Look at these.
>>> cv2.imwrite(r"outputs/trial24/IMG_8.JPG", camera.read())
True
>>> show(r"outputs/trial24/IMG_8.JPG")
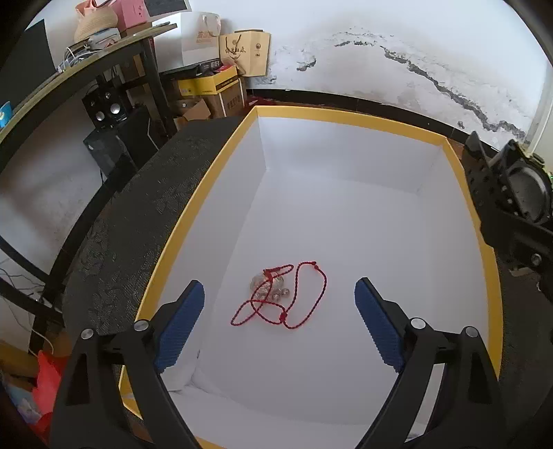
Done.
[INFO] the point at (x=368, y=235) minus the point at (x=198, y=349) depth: 6 cm
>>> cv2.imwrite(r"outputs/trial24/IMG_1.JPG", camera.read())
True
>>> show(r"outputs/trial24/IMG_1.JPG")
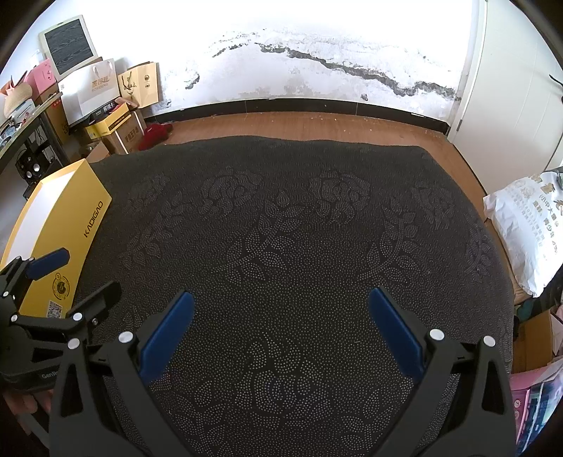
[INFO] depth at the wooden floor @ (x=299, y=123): 126 cm
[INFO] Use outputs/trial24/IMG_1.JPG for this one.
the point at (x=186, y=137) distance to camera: 126 cm
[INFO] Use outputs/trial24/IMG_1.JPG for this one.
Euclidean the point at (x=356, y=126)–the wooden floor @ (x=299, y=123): 38 cm
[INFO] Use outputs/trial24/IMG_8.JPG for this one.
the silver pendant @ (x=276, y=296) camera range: 20 cm
